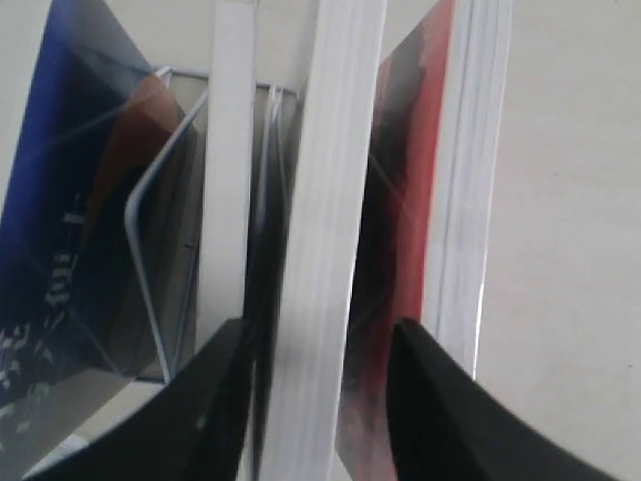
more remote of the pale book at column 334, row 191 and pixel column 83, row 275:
pixel column 83, row 275
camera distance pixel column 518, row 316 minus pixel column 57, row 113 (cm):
22
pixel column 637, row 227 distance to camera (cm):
37
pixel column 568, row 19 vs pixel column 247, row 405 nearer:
pixel column 247, row 405
